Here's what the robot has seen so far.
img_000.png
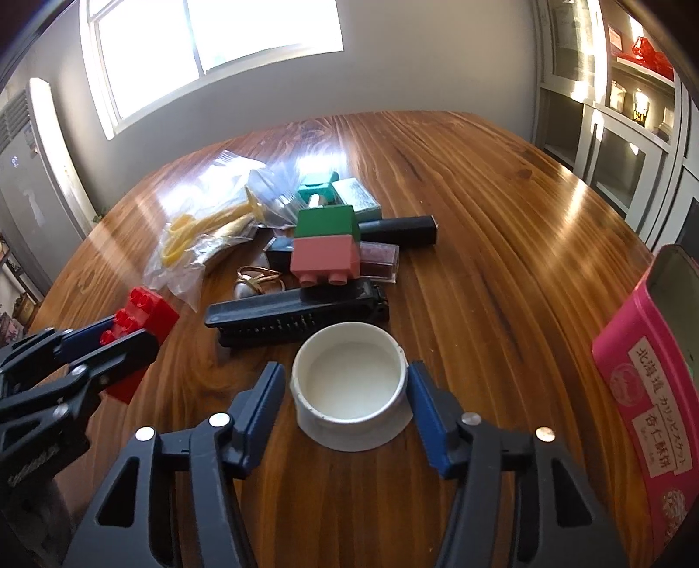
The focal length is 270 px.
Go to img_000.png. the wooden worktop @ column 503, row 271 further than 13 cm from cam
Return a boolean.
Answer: true
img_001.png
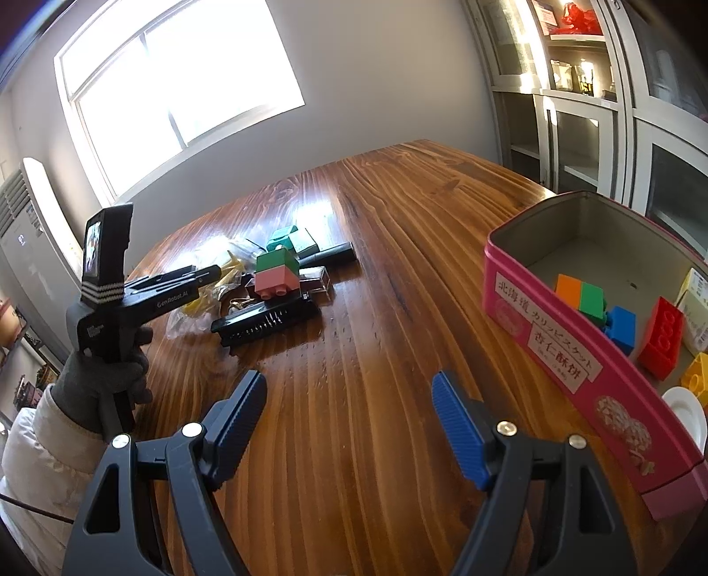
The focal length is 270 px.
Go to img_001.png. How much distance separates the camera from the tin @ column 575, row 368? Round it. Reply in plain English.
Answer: Around 11 cm.
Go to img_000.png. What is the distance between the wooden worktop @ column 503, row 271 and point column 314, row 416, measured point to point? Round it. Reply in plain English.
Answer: About 16 cm.
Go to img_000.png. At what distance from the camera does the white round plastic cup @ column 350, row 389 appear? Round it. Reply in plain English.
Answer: 11 cm.
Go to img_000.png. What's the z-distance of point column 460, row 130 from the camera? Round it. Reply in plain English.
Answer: Roughly 41 cm from the viewpoint.
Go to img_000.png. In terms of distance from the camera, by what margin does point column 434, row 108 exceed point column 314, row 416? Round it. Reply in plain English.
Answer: Around 84 cm, I think.
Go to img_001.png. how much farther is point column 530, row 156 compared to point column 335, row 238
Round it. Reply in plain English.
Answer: 77 cm, approximately.
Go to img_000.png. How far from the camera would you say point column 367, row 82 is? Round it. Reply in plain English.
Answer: About 87 cm.
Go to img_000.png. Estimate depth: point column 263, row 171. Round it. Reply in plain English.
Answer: It's 20 cm away.
